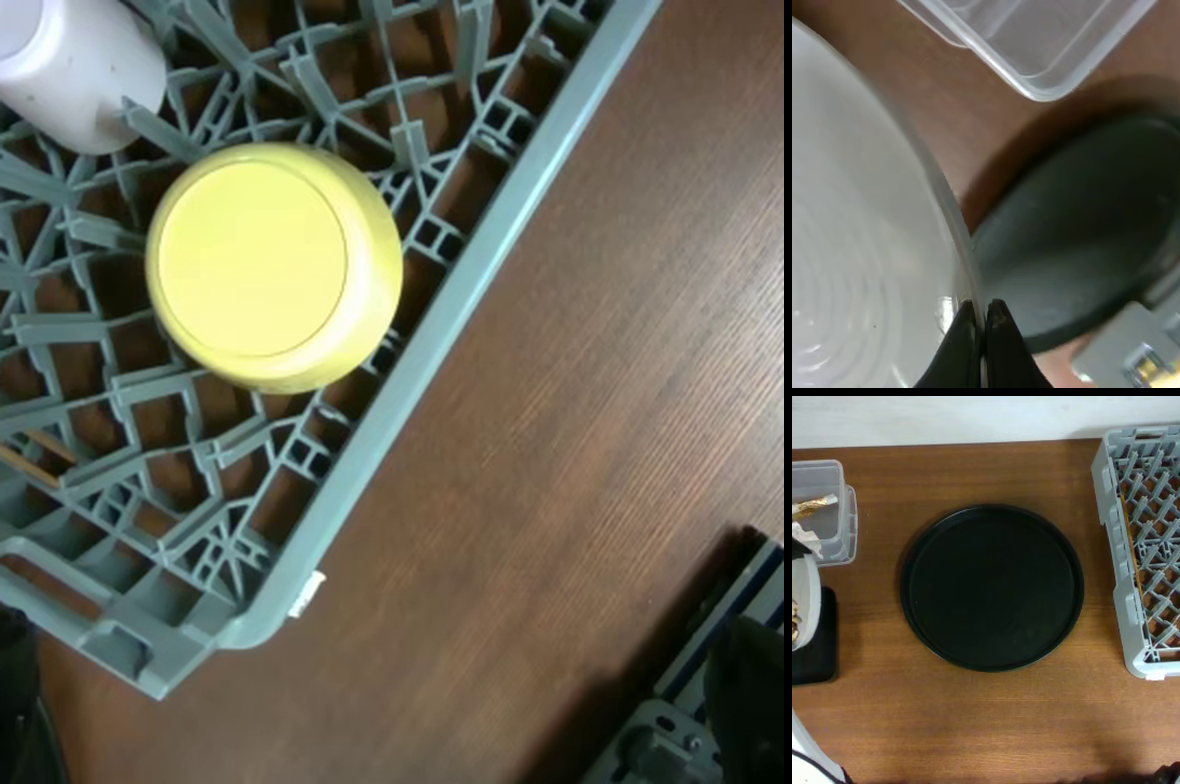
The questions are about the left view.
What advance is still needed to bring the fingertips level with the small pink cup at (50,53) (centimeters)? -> 23.9cm
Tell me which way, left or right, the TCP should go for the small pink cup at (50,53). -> Left
